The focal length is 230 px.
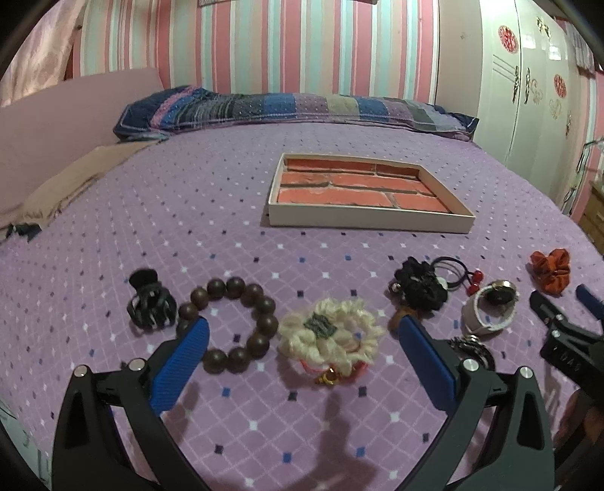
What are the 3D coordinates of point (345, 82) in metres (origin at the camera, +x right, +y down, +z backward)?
(0.326, -1.252, -1.413)

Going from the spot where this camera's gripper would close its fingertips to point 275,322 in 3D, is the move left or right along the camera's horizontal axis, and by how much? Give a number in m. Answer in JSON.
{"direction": "left", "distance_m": 0.022}

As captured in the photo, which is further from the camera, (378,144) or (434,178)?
(378,144)

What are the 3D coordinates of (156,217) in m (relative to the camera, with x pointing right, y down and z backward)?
(-0.249, -0.051, -0.339)

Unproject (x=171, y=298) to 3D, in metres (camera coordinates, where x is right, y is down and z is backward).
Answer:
(-0.124, 0.048, -0.193)

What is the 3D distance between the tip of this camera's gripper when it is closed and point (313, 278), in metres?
0.113

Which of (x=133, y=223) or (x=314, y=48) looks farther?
(x=314, y=48)

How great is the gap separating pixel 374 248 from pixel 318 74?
5.569ft

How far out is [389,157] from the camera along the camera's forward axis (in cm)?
60.4

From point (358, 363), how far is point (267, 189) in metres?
0.343

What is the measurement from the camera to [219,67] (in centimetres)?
130.2

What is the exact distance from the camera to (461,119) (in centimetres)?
108.8

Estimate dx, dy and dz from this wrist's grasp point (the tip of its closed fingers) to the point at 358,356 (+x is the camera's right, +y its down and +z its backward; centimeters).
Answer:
(3.8, 3.9, -1.2)

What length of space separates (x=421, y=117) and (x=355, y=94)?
0.643 meters

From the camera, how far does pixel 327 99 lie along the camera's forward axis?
103.5cm

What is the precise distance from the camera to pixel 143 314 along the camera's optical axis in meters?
0.164

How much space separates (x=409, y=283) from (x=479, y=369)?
0.153 meters

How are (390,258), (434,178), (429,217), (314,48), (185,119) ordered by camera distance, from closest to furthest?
(390,258), (429,217), (434,178), (185,119), (314,48)

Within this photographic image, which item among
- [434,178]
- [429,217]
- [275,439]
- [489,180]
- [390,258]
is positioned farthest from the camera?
[489,180]

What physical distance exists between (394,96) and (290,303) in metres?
1.912

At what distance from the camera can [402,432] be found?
120 millimetres

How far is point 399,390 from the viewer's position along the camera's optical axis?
14.6cm

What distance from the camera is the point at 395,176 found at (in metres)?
0.490

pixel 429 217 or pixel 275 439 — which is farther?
pixel 429 217

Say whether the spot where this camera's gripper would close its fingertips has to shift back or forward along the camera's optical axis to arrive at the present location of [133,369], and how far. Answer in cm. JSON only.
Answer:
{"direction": "back", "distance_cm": 7.3}

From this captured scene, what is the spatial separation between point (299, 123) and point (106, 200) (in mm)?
890

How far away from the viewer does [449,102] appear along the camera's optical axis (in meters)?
1.232
